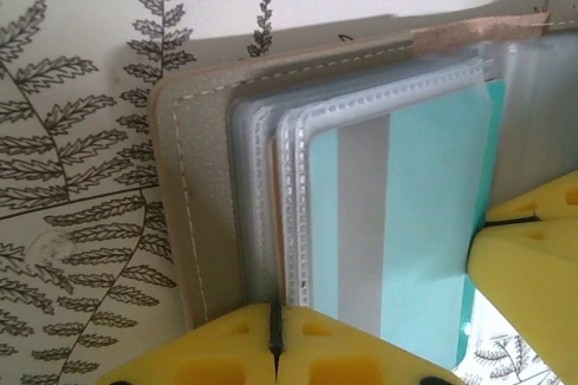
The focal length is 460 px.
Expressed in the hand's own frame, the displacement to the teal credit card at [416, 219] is 3 centimeters to the right, 2 centimeters up and 2 centimeters forward.
